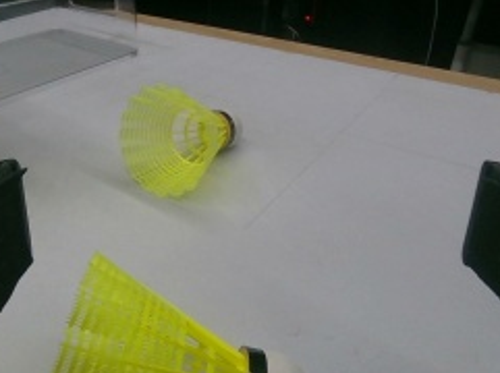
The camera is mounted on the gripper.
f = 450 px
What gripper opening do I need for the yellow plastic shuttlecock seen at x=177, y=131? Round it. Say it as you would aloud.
Six centimetres.
